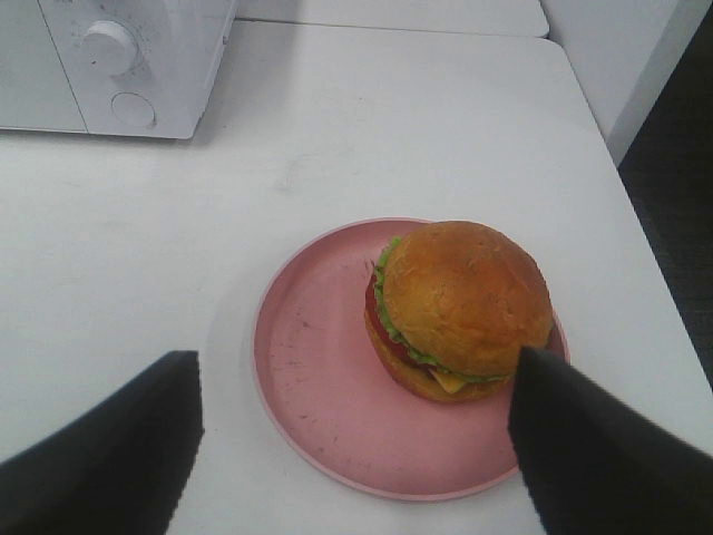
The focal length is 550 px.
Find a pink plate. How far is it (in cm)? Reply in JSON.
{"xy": [318, 380], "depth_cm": 37.8}
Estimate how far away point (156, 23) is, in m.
0.42
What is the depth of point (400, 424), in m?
0.36
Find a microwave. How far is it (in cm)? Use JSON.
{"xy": [117, 61], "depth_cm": 43.0}
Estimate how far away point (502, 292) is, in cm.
31.3
